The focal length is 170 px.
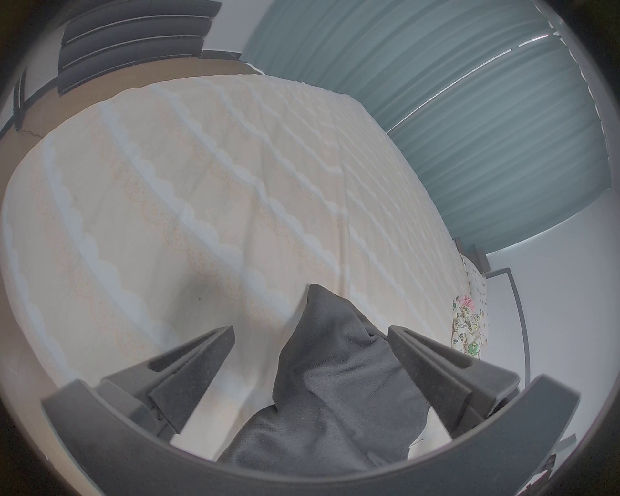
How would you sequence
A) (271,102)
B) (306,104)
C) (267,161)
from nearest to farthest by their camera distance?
(267,161)
(271,102)
(306,104)

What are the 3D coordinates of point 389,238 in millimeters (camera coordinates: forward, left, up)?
(312, -159, 18)

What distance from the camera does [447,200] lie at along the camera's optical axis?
4.167ft

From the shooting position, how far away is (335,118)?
414 millimetres

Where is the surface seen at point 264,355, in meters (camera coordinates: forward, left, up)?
(0.117, 0.035, -0.085)

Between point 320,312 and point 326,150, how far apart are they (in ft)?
0.91

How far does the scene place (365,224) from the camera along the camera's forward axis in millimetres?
271

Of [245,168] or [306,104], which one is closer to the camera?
[245,168]

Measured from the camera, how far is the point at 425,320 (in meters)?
0.32

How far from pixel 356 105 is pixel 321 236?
1002 millimetres

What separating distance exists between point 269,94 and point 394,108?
1334mm

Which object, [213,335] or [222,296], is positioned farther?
[222,296]

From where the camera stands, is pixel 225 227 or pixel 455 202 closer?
pixel 225 227

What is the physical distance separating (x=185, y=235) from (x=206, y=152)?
9.5 cm

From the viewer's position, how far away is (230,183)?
14.8cm

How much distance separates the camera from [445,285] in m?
0.52

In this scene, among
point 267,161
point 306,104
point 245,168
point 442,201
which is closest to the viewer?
point 245,168

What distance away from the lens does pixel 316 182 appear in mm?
231

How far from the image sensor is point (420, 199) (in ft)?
2.31

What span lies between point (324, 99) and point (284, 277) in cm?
58.2

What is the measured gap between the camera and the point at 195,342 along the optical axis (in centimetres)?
6.6

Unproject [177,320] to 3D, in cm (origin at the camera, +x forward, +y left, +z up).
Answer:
(8.9, 8.7, -4.8)

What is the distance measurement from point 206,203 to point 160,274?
69 mm
